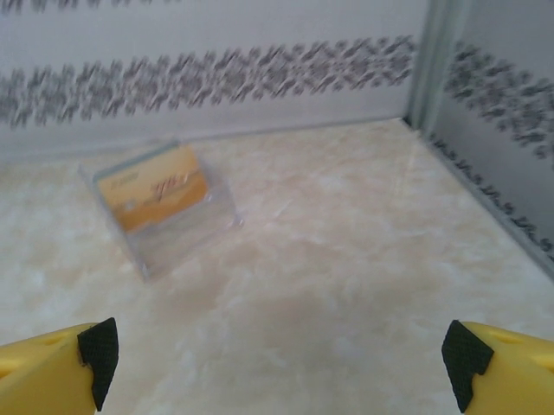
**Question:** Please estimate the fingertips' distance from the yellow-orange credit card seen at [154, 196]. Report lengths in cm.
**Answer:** Around 25.8 cm

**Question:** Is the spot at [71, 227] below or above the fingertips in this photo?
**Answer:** Above

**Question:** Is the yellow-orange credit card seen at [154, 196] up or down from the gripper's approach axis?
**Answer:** Down

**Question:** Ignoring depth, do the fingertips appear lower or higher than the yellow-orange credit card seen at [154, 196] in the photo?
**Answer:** Lower

